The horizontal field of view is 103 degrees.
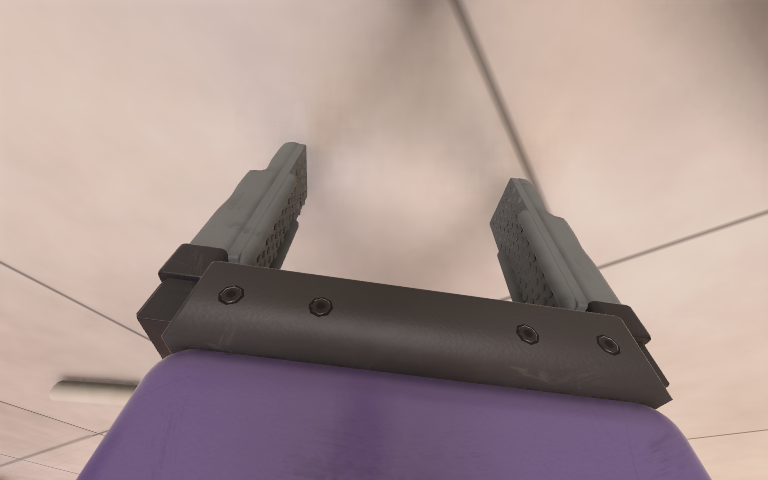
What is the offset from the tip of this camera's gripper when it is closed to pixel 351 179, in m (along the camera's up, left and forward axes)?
(0.008, 0.028, 0.023)

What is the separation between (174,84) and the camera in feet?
0.482

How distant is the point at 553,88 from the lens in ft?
0.454

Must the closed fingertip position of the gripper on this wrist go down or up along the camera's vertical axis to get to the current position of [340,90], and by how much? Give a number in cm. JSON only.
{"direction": "up", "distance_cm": 4.4}

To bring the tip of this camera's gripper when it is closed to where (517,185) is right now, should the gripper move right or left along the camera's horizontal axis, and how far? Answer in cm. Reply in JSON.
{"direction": "right", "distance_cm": 5.0}

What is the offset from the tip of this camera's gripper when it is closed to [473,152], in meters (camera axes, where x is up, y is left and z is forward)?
(0.019, -0.036, 0.009)

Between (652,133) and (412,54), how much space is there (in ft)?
0.398

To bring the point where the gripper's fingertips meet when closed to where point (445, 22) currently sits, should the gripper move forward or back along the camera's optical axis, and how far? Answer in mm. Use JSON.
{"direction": "back", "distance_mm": 26}

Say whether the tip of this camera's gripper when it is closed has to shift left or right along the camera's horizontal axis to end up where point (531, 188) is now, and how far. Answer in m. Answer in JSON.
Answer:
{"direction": "right", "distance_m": 0.055}

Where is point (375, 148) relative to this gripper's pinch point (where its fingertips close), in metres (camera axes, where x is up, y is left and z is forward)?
(0.022, 0.015, 0.011)

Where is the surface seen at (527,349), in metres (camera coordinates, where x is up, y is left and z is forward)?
(-0.022, -0.029, 0.062)

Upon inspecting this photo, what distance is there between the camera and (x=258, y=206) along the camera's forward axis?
0.100 meters

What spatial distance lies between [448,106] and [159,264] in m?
0.230

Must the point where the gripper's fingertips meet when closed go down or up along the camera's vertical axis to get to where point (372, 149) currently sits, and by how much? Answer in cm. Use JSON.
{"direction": "up", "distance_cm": 2.1}

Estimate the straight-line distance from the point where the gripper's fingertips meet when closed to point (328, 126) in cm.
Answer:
4.9

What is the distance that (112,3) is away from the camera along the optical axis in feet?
0.420

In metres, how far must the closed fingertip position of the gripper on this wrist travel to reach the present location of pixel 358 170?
0.033

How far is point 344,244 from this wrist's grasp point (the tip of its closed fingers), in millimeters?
72

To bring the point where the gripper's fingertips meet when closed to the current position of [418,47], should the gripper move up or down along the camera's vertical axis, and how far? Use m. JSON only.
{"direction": "up", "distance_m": 0.056}

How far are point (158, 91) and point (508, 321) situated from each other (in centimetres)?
18.3
